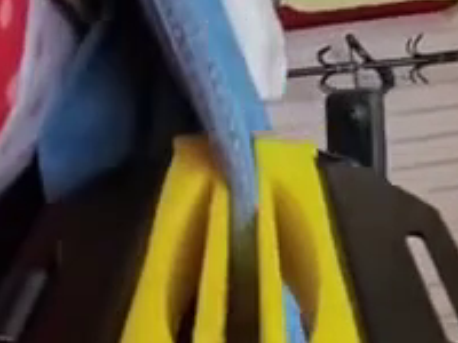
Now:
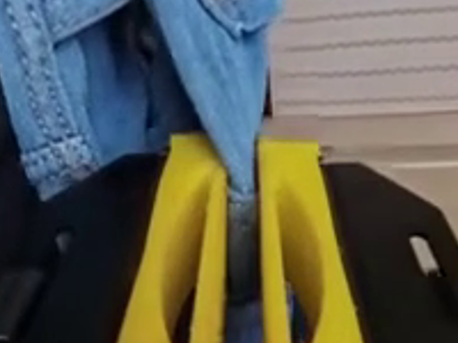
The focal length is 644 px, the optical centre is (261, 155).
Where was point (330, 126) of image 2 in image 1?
hidden
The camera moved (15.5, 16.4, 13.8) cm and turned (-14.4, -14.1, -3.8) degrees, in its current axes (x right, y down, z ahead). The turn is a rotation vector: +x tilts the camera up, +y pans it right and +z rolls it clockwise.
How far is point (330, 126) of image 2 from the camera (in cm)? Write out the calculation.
Match in image 1: hidden, so can't triangulate
Depth ≈ 270.2 cm
